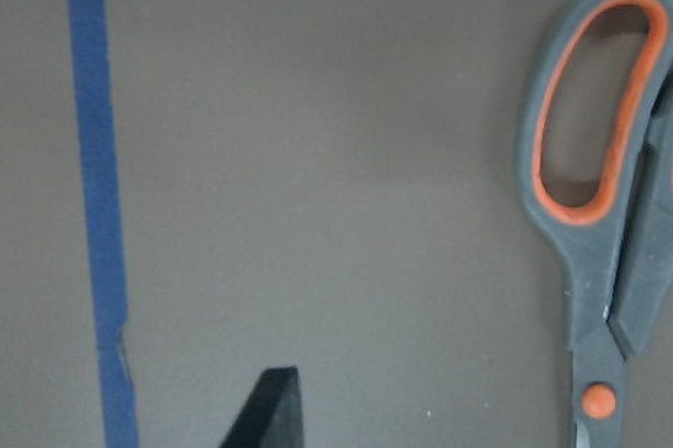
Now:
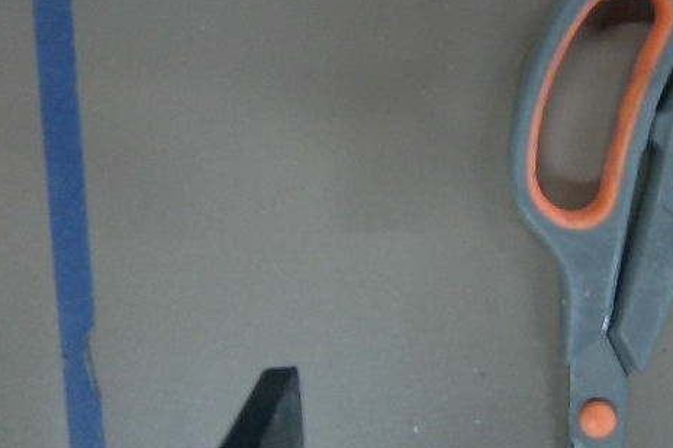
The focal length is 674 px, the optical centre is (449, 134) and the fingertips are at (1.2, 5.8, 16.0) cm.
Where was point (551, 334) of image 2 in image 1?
[555, 323]
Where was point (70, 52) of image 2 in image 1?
[104, 65]
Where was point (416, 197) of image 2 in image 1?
[429, 196]
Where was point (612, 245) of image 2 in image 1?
[611, 240]
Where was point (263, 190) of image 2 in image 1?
[284, 190]
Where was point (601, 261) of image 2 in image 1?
[601, 255]
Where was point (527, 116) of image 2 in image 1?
[531, 121]
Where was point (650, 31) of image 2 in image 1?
[645, 41]
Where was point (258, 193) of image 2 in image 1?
[280, 193]
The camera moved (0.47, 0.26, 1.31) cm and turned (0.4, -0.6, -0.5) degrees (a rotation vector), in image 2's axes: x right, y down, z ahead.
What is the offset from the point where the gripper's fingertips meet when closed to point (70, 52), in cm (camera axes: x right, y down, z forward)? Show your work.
Match in image 1: (104, 65)
Lens distortion: small
Corrected for the turn = (104, 65) rotated by (-0.4, 0.6, 0.5) degrees = (114, 67)
Disparity in x = 114 - 70 = 44 px
Pixels from centre = 114 - 449 = -335 px
Depth = (focal length * move right - pixels from centre * move ahead) / disparity = (674 * 0.47 - (-335) * 1.31) / 44 = (316.78 - (-438.85)) / 44 = 755.63 / 44 = 17.2 cm
Right of the camera = (x - centre x) * depth / focal length = (70 - 449) * 17.2 / 674 = -9.7 cm
Down from the camera = (y - centre y) * depth / focal length = (52 - 134) * 17.2 / 674 = -2.1 cm
Offset = (right, down, depth) - fingertips = (-9.7, -2.1, 17.2) - (1.2, 5.8, 16.0) = (-10.9, -7.9, 1.2) cm
Between the fingers? no
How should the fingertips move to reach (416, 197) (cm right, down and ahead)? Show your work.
Match in image 1: (429, 196)
Lens distortion: small
Corrected for the turn = (429, 196) rotated by (-0.4, 0.6, 0.5) degrees = (435, 201)
Disparity in x = 435 - 416 = 19 px
Pixels from centre = 435 - 449 = -14 px
Depth = (focal length * move right - pixels from centre * move ahead) / disparity = (674 * 0.47 - (-14) * 1.31) / 19 = (316.78 - (-18.34)) / 19 = 335.12 / 19 = 17.6 cm
Right of the camera = (x - centre x) * depth / focal length = (416 - 449) * 17.6 / 674 = -0.9 cm
Down from the camera = (y - centre y) * depth / focal length = (197 - 134) * 17.6 / 674 = 1.6 cm
Offset = (right, down, depth) - fingertips = (-0.9, 1.6, 17.6) - (1.2, 5.8, 16.0) = (-2.1, -4.2, 1.6) cm
Between the fingers? no
